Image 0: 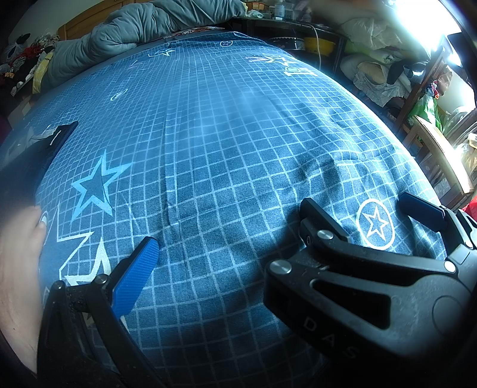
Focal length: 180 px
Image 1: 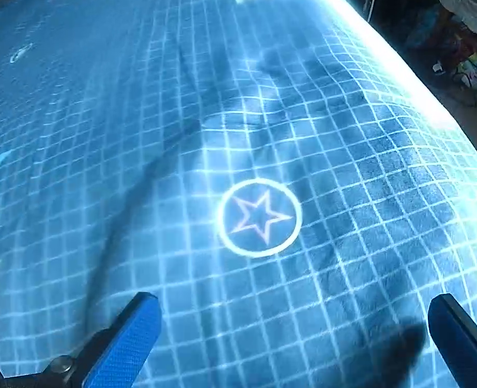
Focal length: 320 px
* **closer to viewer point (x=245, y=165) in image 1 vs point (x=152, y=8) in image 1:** point (x=245, y=165) in image 1
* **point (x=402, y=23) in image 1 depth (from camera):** 44.8 inches
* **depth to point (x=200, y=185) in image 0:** 5.9 inches
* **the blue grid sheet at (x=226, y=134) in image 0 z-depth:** 7.3 inches
